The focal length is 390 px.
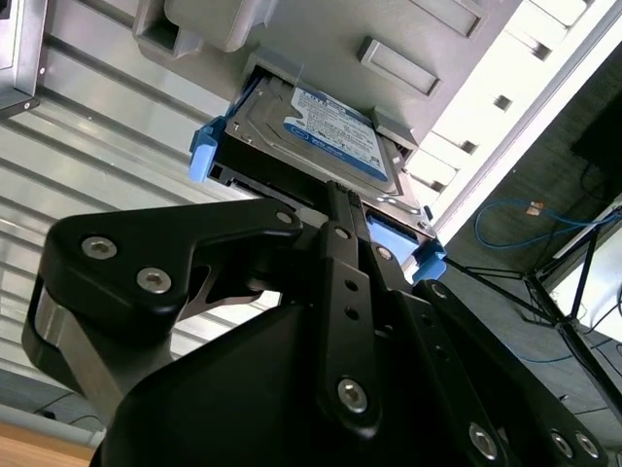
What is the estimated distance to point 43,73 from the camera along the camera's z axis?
0.287 metres

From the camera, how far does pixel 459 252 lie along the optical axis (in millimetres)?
1346

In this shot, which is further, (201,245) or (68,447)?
(68,447)

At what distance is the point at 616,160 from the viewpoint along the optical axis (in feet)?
3.339

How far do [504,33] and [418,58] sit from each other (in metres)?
0.062

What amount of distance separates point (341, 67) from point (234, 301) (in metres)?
0.213

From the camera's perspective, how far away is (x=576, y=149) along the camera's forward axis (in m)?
1.108

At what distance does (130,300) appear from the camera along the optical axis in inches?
2.69

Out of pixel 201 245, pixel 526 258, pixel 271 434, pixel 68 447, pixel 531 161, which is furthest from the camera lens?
pixel 526 258

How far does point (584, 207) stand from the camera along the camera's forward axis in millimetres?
1221

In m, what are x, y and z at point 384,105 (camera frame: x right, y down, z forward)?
(0.055, -0.092, 0.282)

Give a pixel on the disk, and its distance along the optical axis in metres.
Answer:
(330,131), 0.209 metres

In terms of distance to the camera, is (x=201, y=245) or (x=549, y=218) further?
(x=549, y=218)

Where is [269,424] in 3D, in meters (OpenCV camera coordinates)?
(-0.006, 0.031, 0.061)

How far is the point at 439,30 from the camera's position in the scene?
0.254 meters

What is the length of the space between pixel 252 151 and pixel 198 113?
169mm

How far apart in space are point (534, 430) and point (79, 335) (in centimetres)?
9.3

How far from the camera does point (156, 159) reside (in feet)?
1.052
